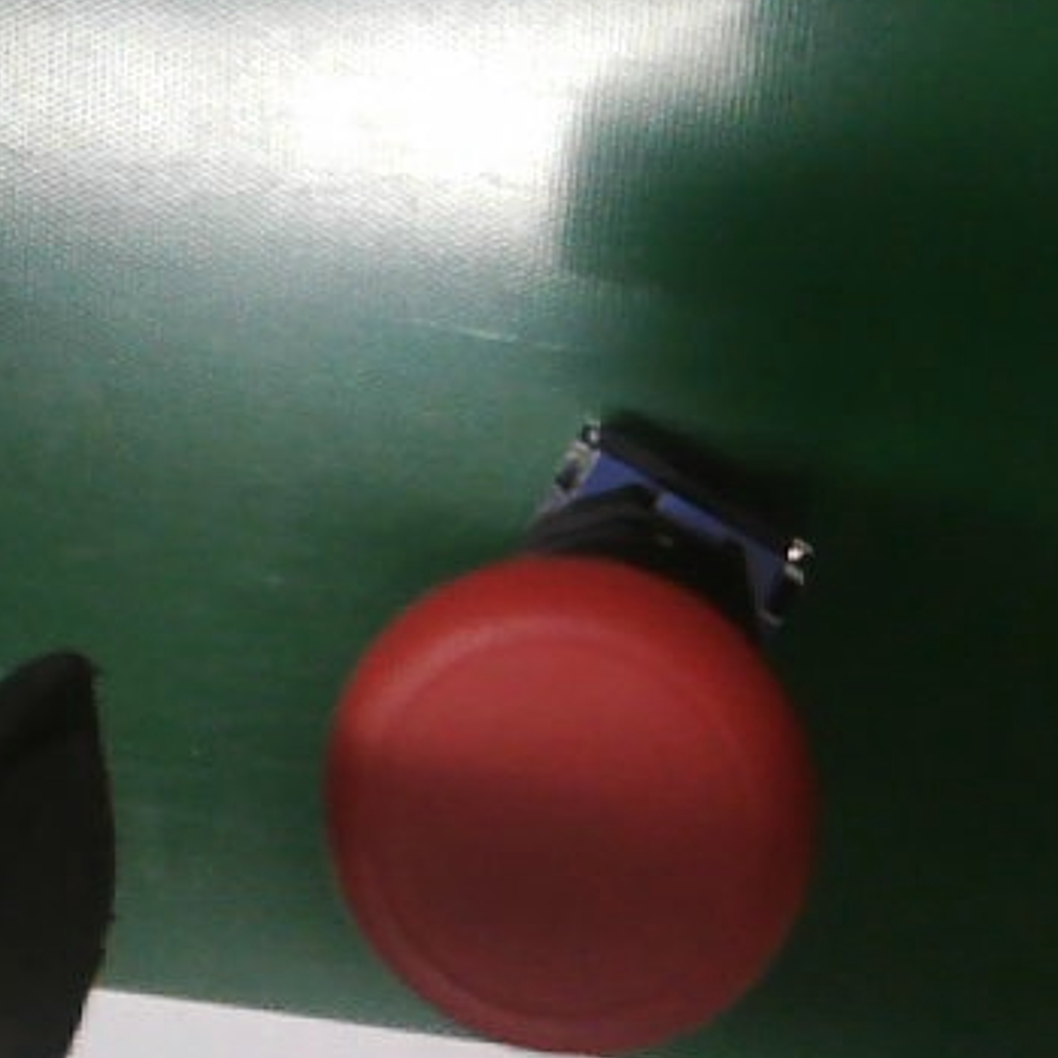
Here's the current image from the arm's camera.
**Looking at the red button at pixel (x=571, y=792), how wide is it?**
3.7 cm

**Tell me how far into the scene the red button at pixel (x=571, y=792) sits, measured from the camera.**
10.9 cm

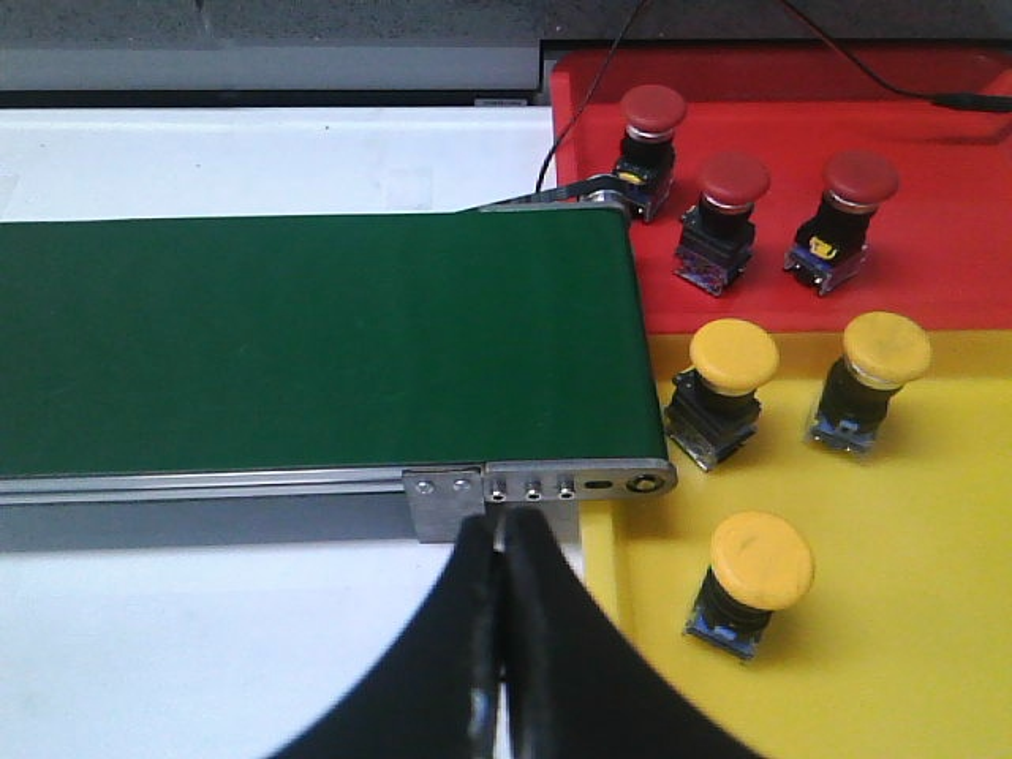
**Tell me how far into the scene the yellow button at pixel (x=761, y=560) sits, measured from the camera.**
28.6 cm

